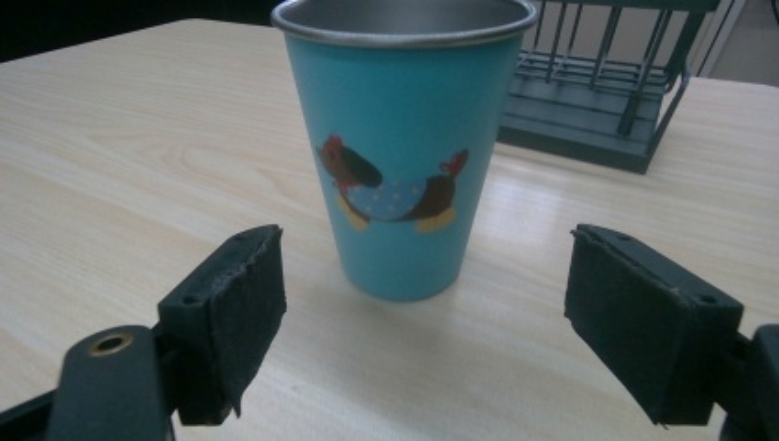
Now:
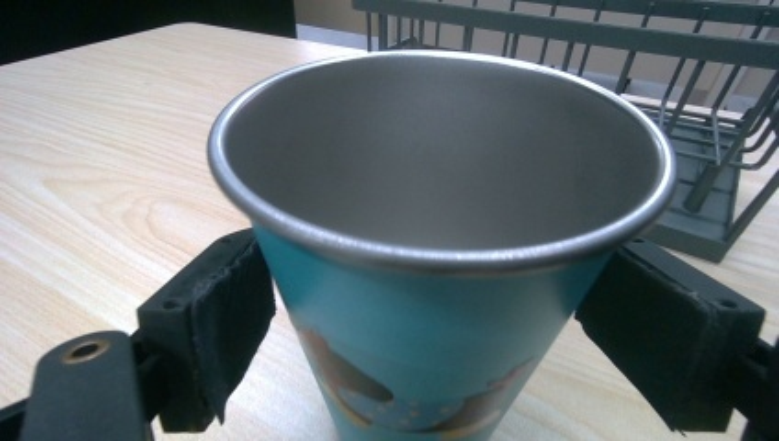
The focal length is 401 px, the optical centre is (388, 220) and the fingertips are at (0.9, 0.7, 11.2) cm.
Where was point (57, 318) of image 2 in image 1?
[123, 222]
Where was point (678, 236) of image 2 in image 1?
[614, 155]
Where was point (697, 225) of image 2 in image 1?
[627, 145]
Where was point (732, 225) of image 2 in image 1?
[650, 142]
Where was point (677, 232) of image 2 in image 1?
[613, 152]
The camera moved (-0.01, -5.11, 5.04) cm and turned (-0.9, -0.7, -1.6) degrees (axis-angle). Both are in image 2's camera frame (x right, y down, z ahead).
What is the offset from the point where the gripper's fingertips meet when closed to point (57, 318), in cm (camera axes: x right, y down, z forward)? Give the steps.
Same point in image 1: (123, 222)
Lens distortion: small
Without the rotation = (123, 222) rotated by (0.9, 0.7, 1.6) degrees = (130, 208)
Disparity in y = 208 − 318 = -110 px
Pixels from centre = 208 − 220 = -12 px
Depth = (focal length × move down − pixels from centre × move ahead) / disparity = (401 × (-5.11) − (-12) × 5.04) / (-110) = (-2049.11 − (-60.48)) / (-110) = -1988.63 / (-110) = 18.1 cm
Right of the camera ≈ -15.1 cm
Down from the camera ≈ 4.5 cm
Offset = (right, down, depth) − fingertips = (-15.1, 4.5, 18.1) − (0.9, 0.7, 11.2) = (-16.0, 3.8, 6.9) cm
Would closing now pinch that exact spot? no
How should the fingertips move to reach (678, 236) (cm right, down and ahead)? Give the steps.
Same point in image 1: (614, 155)
Lens distortion: small
Without the rotation = (614, 155) rotated by (0.9, 0.7, 1.6) degrees = (623, 155)
Disparity in y = 155 − 236 = -81 px
Pixels from centre = 155 − 220 = -65 px
Depth = (focal length × move down − pixels from centre × move ahead) / disparity = (401 × (-5.11) − (-65) × 5.04) / (-81) = (-2049.11 − (-327.6)) / (-81) = -1721.51 / (-81) = 21.3 cm
Right of the camera ≈ 15.6 cm
Down from the camera ≈ 0.9 cm
Offset = (right, down, depth) − fingertips = (15.6, 0.9, 21.3) − (0.9, 0.7, 11.2) = (14.7, 0.2, 10.1) cm
Would closing now pinch that exact spot? no
